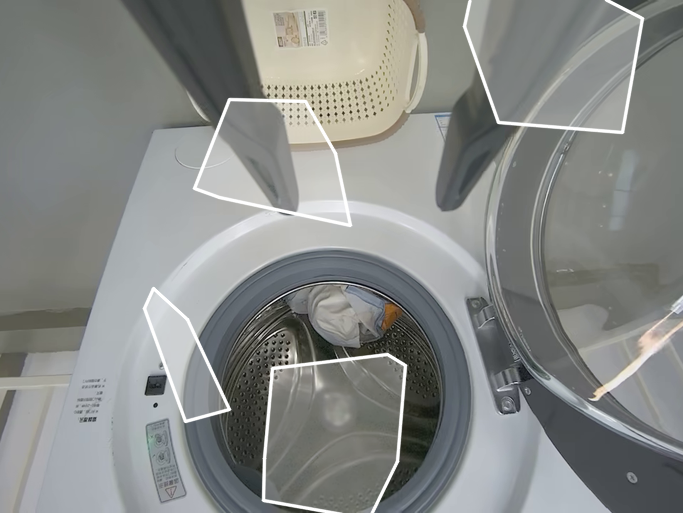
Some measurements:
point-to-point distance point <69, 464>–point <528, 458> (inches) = 17.3
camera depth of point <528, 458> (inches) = 12.2
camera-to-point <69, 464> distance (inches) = 12.8
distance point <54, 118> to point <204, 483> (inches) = 23.6
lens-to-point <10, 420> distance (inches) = 40.1
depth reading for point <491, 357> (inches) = 14.3
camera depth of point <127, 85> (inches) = 20.9
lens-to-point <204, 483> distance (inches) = 12.8
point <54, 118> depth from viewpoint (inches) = 22.2
